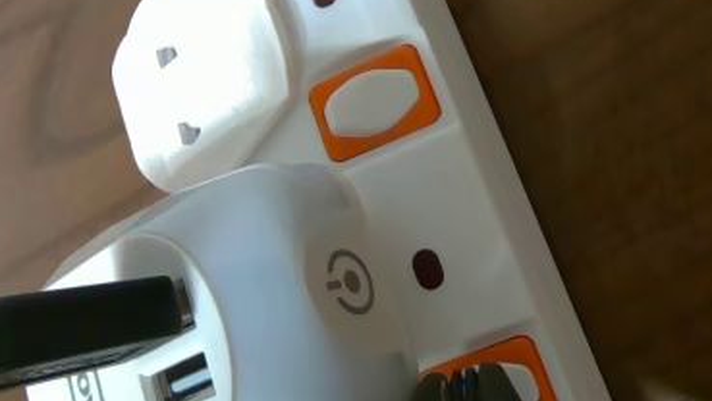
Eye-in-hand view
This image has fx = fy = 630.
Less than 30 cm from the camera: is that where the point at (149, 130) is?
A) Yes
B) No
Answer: A)
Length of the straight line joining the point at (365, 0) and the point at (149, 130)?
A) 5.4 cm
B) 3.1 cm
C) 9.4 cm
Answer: A)
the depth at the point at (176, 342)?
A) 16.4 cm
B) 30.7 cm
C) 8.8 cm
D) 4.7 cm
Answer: C)
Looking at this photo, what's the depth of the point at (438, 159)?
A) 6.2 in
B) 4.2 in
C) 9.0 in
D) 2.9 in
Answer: B)
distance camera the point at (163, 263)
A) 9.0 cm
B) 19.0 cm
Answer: A)
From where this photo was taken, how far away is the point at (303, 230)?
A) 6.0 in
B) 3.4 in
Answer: B)
